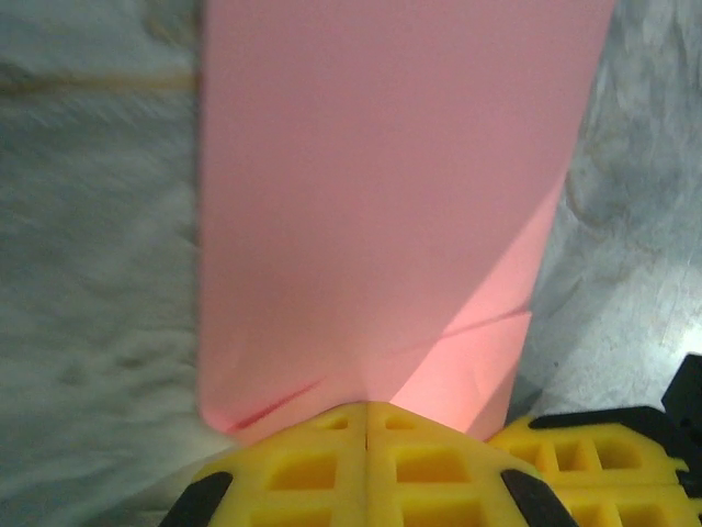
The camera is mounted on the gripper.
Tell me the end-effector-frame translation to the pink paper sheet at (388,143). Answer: 0.4 centimeters right, then 5.8 centimeters up, then 0.8 centimeters forward
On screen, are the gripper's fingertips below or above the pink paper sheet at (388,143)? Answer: below
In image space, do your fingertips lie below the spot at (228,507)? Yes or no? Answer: no
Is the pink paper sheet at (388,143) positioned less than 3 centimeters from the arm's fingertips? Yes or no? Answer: no
